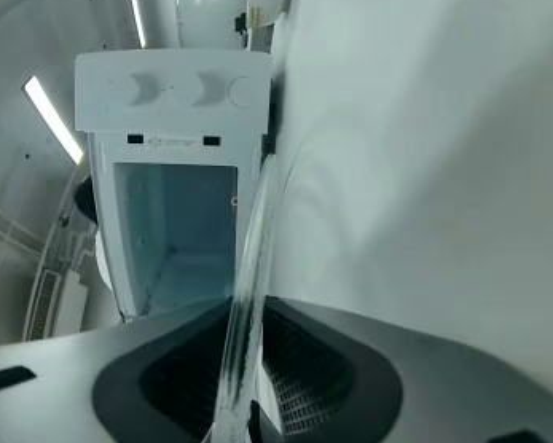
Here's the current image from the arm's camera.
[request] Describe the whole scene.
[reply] A white box-shaped unit with an open front stands in an indoor space, with a clear strip or panel edge running down beside it. A large pale surface fills the right side, and bright strip lights show at the upper left. Grey and black gripper parts are at the bottom.
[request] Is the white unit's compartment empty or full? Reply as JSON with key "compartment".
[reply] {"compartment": "empty"}
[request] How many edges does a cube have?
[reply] Twelve edges
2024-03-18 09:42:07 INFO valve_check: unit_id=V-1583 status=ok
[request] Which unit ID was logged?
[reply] V-1583
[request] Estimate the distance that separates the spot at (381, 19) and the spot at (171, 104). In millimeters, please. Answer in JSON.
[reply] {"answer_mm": 230}
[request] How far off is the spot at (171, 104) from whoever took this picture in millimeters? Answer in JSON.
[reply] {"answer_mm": 232}
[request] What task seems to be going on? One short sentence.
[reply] The gripper seems to be handling a clear panel beside a white box-shaped unit.
